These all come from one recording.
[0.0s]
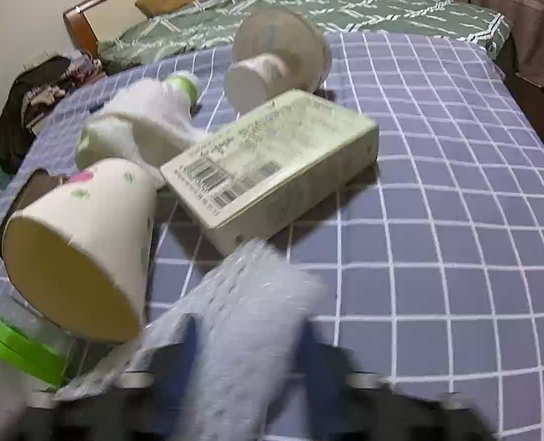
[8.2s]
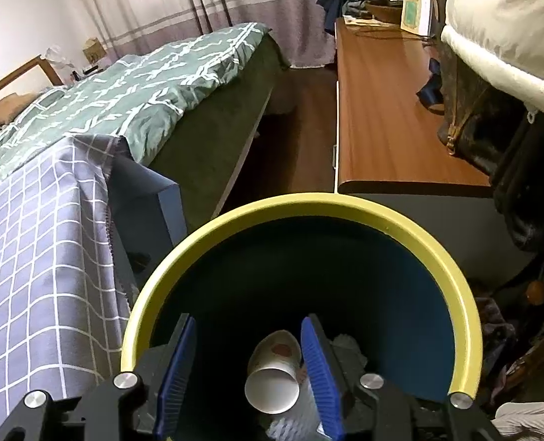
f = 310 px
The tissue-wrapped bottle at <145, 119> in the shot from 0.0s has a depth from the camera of 0.189 m.
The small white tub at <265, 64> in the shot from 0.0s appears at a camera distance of 0.217 m.
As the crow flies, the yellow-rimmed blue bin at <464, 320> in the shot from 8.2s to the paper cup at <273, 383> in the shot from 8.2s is 0.193 m.
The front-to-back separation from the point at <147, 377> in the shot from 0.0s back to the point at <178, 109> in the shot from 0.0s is 0.155 m.
